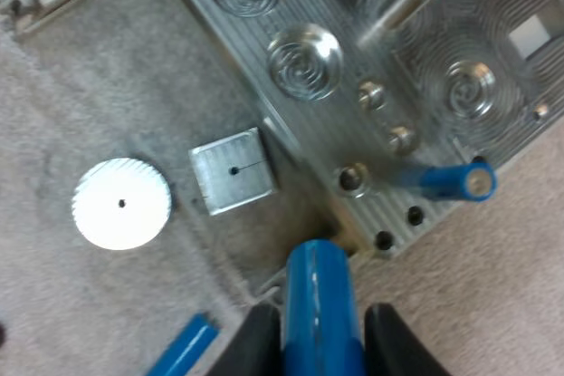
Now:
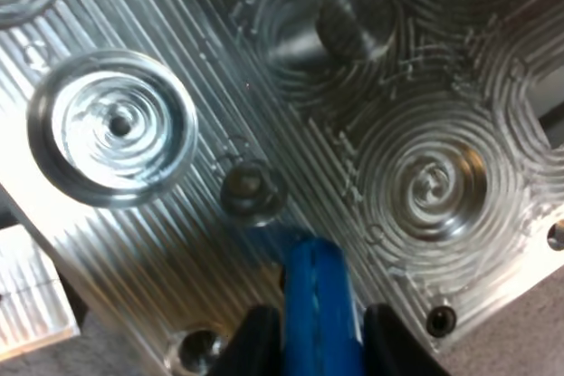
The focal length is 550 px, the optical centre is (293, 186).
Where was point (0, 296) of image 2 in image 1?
[238, 170]
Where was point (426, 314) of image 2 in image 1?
[471, 160]
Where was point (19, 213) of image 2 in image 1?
[262, 106]
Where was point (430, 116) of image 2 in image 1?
[459, 49]
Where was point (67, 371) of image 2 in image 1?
[258, 235]
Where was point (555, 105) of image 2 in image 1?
[527, 44]
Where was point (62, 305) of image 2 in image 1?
[267, 175]
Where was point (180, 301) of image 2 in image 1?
[339, 151]
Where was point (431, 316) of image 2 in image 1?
[473, 161]
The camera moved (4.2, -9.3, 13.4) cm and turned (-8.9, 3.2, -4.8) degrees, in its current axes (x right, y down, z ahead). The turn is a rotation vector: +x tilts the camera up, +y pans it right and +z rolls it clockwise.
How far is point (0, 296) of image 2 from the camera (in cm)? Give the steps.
In image 1: (238, 170)
Lens distortion: small
Corrected for the turn = (238, 170) rotated by (8.9, -3.2, 4.8) degrees = (211, 77)
Disparity in y = 77 − 296 = -219 px
Pixels from centre = 77 − 186 = -109 px
Depth = (focal length × move down − pixels from centre × move ahead) / disparity = (550 × (-9.3) − (-109) × 13.4) / (-219) = (-5115 − (-1460.6)) / (-219) = -3654.4 / (-219) = 16.7 cm
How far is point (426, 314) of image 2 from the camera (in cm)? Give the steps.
In image 1: (471, 160)
Lens distortion: small
Corrected for the turn = (471, 160) rotated by (8.9, -3.2, 4.8) degrees = (446, 88)
Disparity in y = 88 − 314 = -226 px
Pixels from centre = 88 − 186 = -98 px
Depth = (focal length × move down − pixels from centre × move ahead) / disparity = (550 × (-9.3) − (-98) × 13.4) / (-226) = (-5115 − (-1313.2)) / (-226) = -3801.8 / (-226) = 16.8 cm
